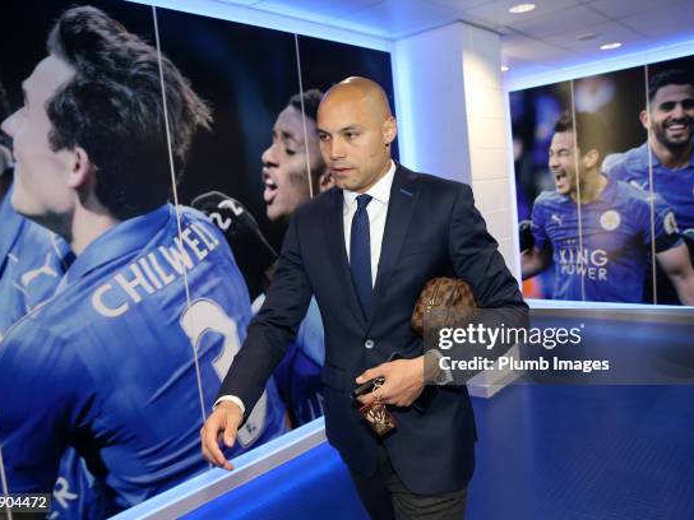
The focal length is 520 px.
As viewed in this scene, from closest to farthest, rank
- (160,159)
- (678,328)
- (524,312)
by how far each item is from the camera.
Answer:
(524,312)
(160,159)
(678,328)

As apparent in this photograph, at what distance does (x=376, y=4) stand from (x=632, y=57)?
3932mm

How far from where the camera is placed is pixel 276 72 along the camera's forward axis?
11.3 ft

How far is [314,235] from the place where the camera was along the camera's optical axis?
54.2 inches

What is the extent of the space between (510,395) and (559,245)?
10.5 ft

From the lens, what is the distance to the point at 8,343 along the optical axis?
7.71 ft

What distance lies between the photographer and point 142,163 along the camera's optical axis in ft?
9.24

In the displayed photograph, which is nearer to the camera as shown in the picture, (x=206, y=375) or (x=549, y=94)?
(x=206, y=375)

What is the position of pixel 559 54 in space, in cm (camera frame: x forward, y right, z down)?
(543, 223, -216)

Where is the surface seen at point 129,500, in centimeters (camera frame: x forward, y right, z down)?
(276, -115, 127)

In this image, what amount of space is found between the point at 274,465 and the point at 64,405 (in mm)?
1387

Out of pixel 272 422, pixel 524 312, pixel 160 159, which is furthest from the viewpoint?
pixel 272 422

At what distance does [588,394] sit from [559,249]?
10.1ft

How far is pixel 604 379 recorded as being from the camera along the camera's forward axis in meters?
4.73

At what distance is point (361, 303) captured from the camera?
4.19 feet

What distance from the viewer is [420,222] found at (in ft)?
4.18

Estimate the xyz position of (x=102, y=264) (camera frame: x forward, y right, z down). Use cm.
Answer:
(269, -125, 2)

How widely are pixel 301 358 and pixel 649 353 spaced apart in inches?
139

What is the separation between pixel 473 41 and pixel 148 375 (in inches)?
135

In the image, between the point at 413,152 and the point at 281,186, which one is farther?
the point at 413,152

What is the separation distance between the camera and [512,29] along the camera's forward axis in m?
4.37

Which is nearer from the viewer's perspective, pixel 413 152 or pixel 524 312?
pixel 524 312

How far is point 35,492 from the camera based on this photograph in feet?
7.99
